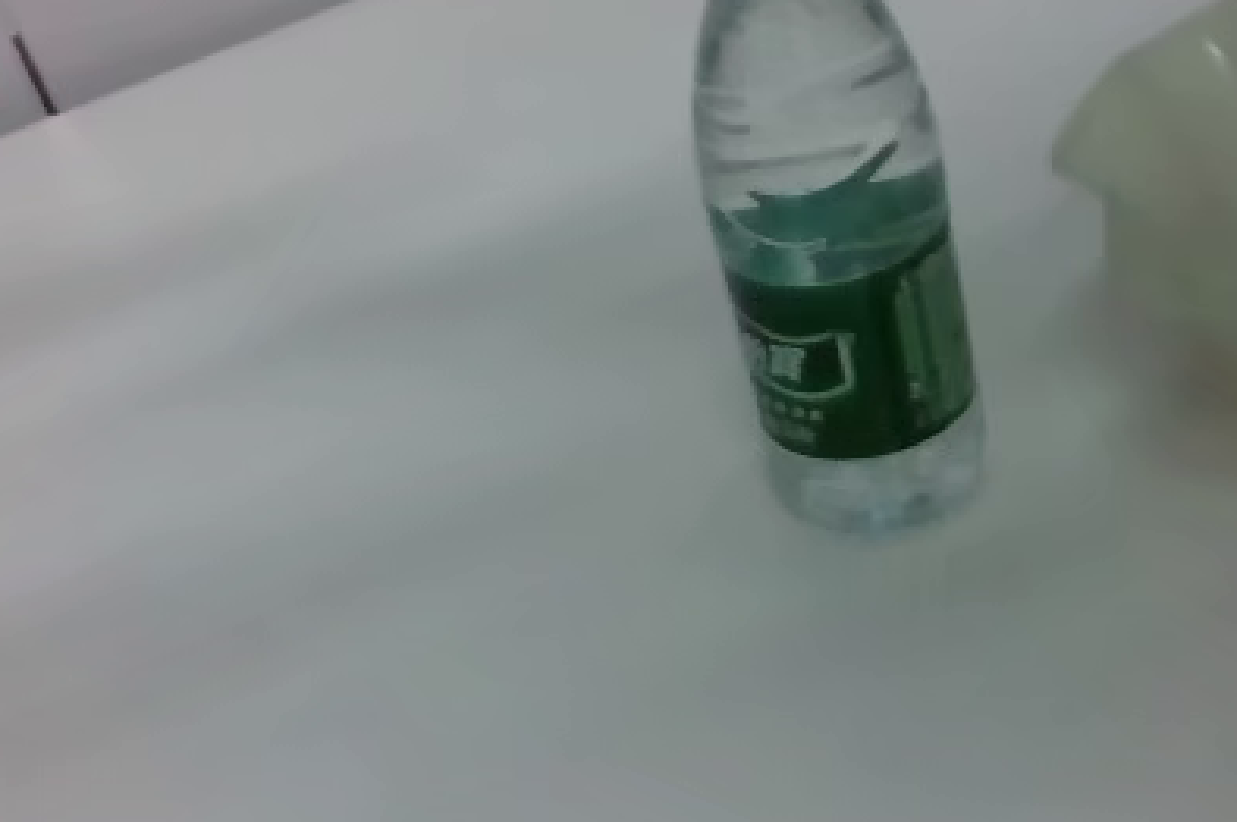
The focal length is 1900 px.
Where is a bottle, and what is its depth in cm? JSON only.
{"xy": [817, 139], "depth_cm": 44.1}
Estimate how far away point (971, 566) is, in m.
0.490
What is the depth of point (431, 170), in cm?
73.9
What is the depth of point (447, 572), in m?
0.531
